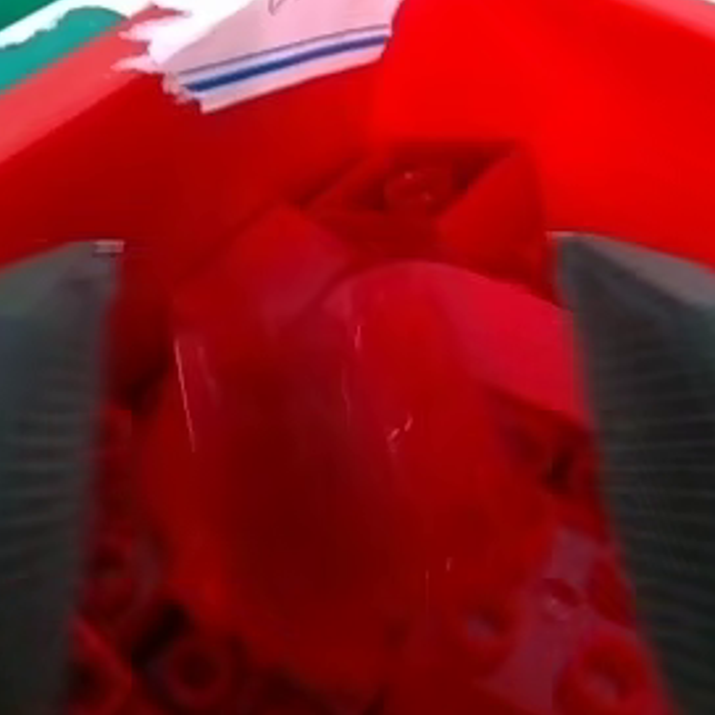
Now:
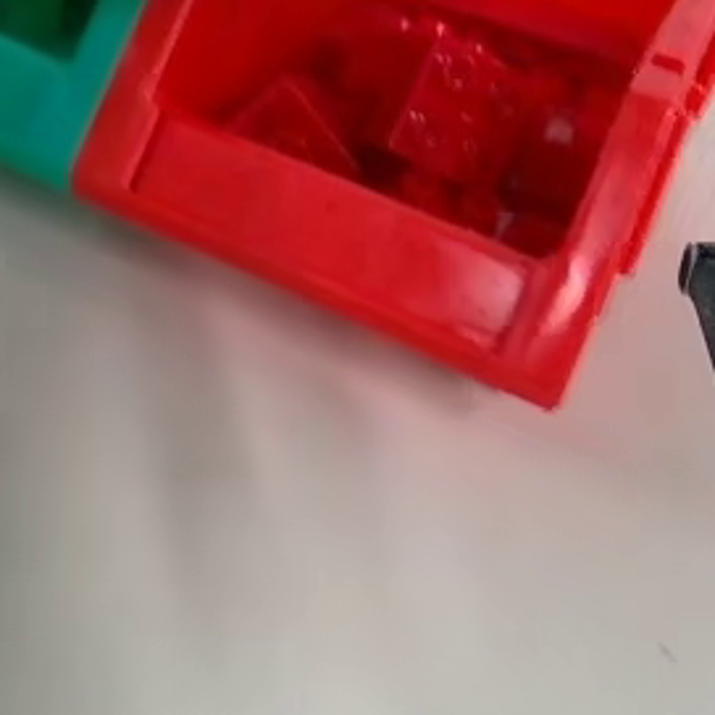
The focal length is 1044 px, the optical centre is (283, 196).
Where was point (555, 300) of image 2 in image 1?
out of view
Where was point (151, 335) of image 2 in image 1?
out of view
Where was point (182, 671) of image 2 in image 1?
out of view
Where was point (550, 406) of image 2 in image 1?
out of view
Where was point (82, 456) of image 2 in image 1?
out of view
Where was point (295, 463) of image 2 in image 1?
out of view
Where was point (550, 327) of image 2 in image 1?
out of view
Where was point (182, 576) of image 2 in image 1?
out of view
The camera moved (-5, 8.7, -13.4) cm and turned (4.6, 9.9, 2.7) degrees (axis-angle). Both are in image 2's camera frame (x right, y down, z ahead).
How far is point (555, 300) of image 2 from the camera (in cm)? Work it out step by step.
Same point in image 1: out of view, so can't triangulate
Estimated depth ≈ 22.1 cm
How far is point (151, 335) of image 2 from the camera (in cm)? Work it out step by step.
Same point in image 1: out of view, so can't triangulate
Estimated depth ≈ 24.3 cm
